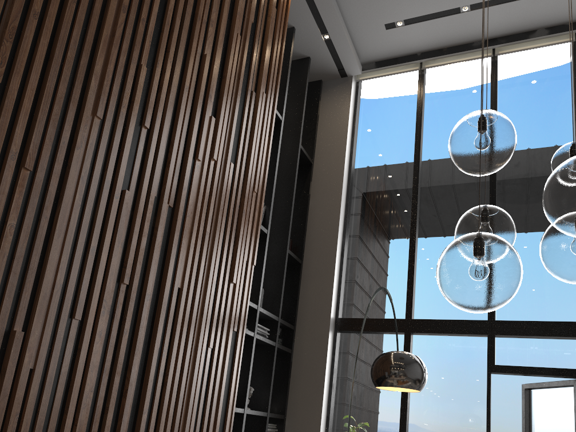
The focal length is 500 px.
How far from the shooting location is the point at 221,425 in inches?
154

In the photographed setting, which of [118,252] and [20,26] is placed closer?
[20,26]

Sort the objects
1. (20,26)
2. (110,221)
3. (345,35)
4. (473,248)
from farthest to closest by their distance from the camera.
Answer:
(345,35) > (110,221) > (20,26) > (473,248)

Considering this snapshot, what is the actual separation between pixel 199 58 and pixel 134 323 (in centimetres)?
214

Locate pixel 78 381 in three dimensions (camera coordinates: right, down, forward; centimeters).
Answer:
(-115, 90, 263)

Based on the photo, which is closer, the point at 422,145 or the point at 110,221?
the point at 110,221

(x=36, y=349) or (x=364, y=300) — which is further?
(x=364, y=300)

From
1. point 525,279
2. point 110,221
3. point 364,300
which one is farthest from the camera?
point 364,300

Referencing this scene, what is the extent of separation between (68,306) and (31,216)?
51 cm

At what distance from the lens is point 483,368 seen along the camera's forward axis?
5.03 meters

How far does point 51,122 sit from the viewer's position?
272 centimetres

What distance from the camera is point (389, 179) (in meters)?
6.41

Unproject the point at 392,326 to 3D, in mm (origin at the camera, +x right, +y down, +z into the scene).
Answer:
(1170, 1231, 5498)

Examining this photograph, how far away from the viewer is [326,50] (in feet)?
21.7

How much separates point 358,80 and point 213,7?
3127 millimetres

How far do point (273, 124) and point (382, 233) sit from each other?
1955 mm

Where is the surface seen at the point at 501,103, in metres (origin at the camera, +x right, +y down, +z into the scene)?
(2.53, -1.30, 6.23)

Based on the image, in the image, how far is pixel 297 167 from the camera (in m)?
6.13

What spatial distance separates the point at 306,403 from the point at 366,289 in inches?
59.6

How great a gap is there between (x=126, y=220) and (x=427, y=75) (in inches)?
195

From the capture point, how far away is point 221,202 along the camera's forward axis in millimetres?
4159

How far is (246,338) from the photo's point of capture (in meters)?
4.86

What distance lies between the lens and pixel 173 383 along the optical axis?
11.1ft
